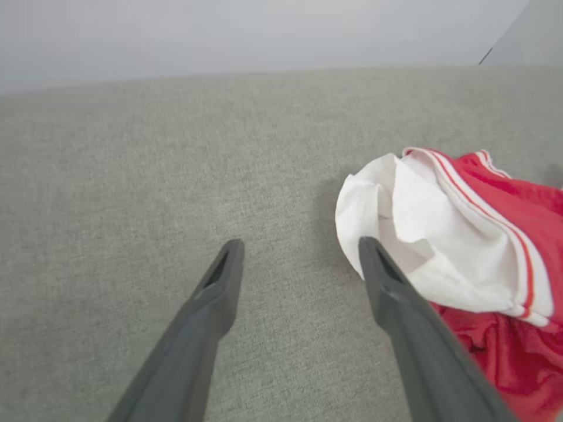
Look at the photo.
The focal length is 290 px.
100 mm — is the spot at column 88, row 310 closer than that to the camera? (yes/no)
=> No
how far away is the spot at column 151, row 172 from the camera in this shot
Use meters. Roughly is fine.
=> 0.23 m
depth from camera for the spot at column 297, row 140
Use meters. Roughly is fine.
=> 0.26 m
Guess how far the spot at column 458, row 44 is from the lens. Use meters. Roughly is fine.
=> 0.49 m
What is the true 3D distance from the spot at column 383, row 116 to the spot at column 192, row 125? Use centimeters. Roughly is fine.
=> 19 cm
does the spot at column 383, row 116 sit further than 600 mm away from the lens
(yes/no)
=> No
